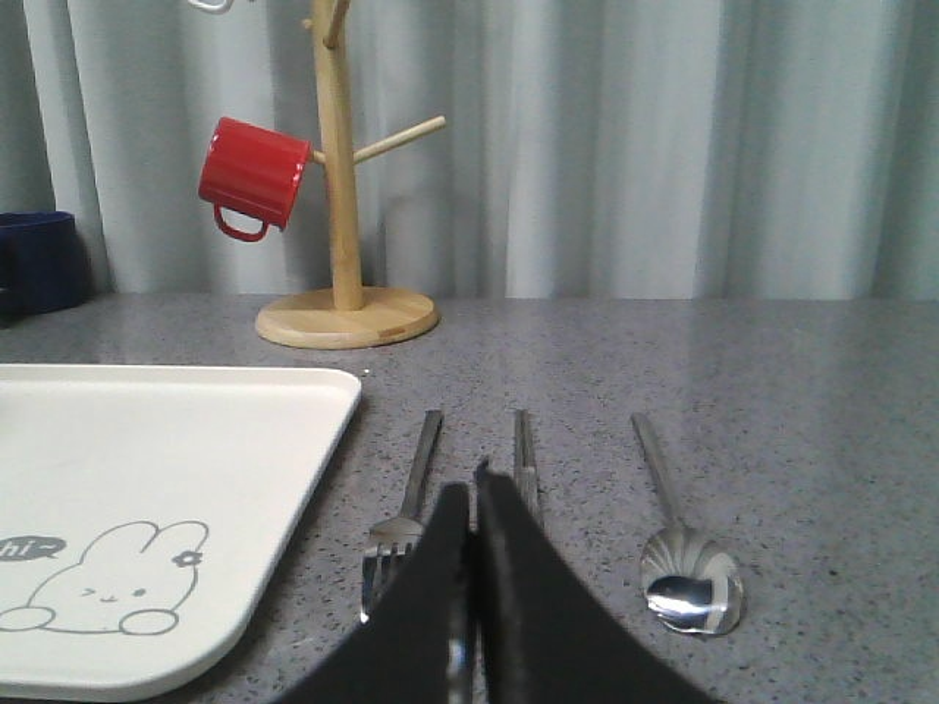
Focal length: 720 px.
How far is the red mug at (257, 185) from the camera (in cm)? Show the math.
Physical size ~ 6.9 cm
Edge pixels: (202, 168), (296, 197)
Apparent size = sqrt((296 - 202)**2 + (197 - 168)**2) = 98 px
Depth = focal length * physical size / apparent size = 720 * 6.9 / 98 = 50.7 cm
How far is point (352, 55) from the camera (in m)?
0.634
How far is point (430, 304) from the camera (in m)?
0.615
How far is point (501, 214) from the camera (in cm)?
66.9
